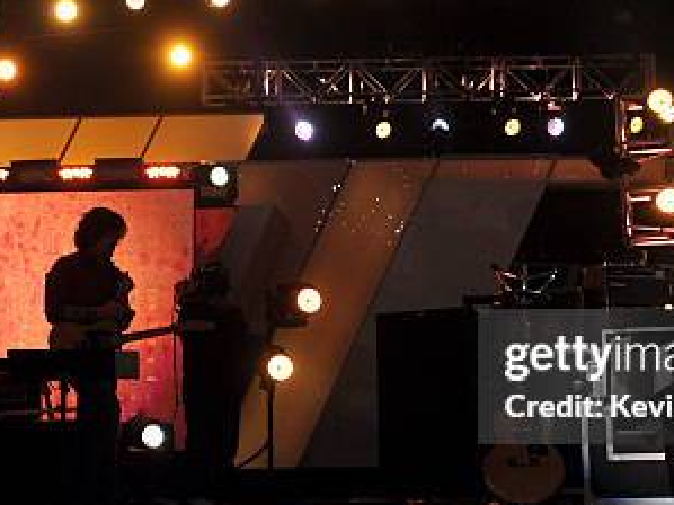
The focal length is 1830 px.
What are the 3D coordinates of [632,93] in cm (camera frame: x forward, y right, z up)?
(1491, 241, 130)

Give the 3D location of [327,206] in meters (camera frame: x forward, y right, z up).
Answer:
(13.80, -0.07, 0.35)

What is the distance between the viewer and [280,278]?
13528 mm

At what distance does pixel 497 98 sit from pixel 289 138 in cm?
172

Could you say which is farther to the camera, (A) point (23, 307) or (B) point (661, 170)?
(B) point (661, 170)

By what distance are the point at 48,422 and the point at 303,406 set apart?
5.92m

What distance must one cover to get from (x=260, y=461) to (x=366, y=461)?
0.75 metres

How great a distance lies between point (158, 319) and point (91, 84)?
16.8 feet

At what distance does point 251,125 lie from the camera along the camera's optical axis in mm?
15939

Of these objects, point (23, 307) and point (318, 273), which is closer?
point (23, 307)

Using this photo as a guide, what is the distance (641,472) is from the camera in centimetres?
883

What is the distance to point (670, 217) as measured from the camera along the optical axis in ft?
44.9

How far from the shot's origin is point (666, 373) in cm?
800

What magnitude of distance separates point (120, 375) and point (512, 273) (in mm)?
2679

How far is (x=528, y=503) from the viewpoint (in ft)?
28.2

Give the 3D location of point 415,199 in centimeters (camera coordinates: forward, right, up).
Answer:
(1377, 59, 40)

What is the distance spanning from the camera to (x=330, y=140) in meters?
14.9

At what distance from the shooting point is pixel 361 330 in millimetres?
13305

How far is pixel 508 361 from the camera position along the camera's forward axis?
29.1 feet

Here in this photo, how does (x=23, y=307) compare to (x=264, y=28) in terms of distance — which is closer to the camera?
(x=23, y=307)

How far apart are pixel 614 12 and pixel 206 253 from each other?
4.52 meters
